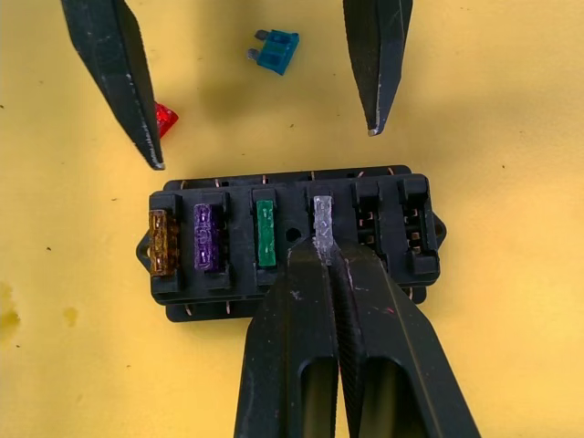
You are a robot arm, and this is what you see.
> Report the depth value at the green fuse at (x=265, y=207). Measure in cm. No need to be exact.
Roughly 11 centimetres from the viewpoint.
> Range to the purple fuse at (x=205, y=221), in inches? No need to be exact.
It's 4 inches away.
